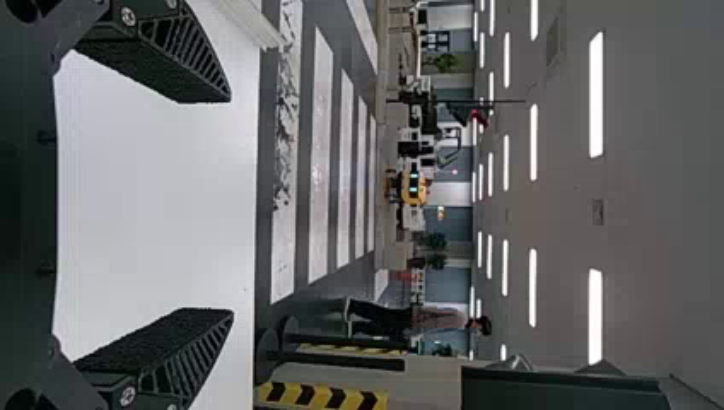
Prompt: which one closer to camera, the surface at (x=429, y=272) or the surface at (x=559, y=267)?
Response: Of the surface at (x=429, y=272) and the surface at (x=559, y=267), the shallower in depth is the surface at (x=559, y=267).

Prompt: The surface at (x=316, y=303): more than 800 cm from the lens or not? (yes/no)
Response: No

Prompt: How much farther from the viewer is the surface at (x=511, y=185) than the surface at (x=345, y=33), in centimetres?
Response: Seen from the camera, the surface at (x=511, y=185) lies further off than the surface at (x=345, y=33) by about 348 cm.

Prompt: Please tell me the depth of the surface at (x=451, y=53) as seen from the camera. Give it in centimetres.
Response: From the lens, the surface at (x=451, y=53) is about 1141 cm away.

